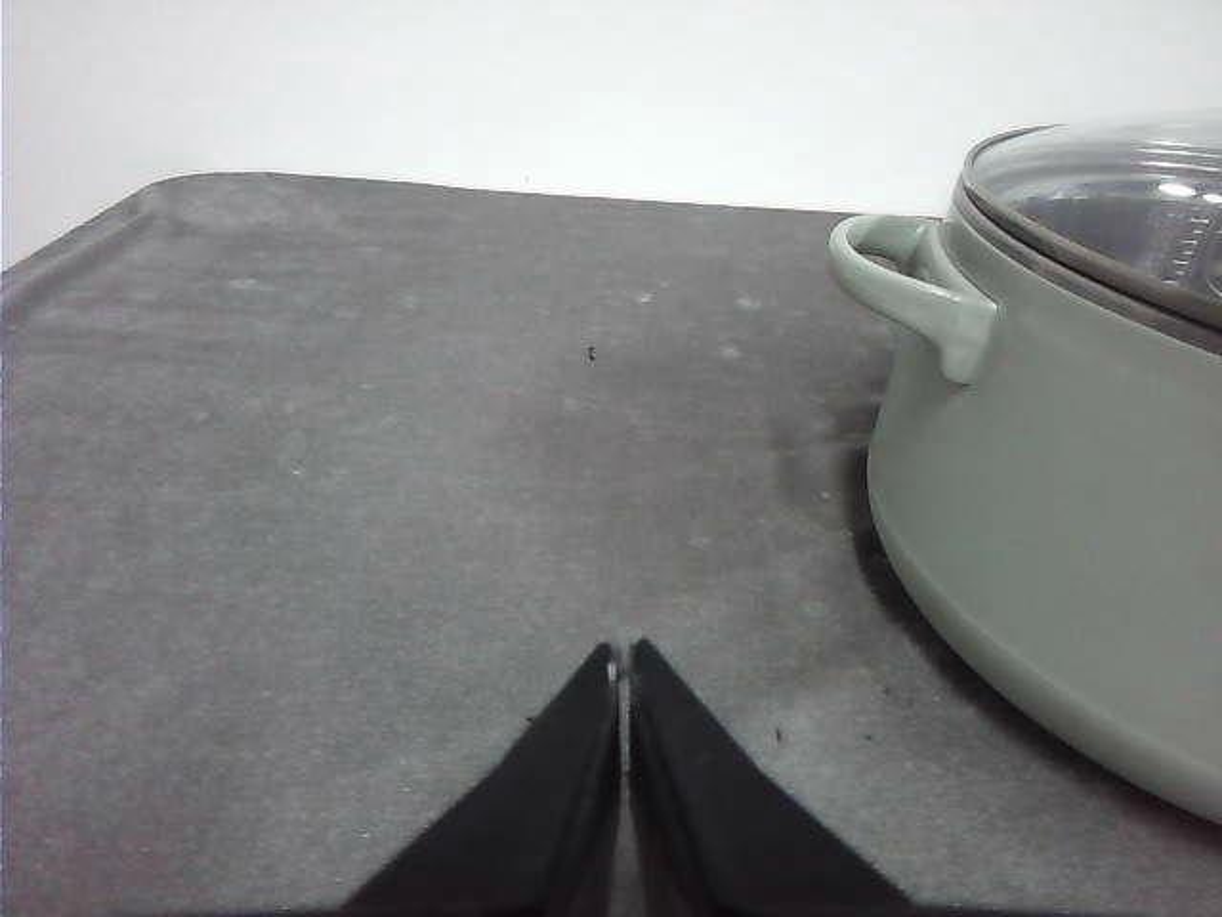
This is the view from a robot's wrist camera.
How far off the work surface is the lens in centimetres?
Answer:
20.9
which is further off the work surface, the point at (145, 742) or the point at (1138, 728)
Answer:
point at (1138, 728)
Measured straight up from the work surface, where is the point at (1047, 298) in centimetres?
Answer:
13.2
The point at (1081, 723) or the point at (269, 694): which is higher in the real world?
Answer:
point at (1081, 723)
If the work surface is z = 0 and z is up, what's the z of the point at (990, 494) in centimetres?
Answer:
7.7
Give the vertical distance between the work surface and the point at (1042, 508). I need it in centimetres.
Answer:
8.3
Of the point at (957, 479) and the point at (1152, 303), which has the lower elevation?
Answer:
point at (957, 479)
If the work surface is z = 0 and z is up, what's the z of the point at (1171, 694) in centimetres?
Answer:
5.7
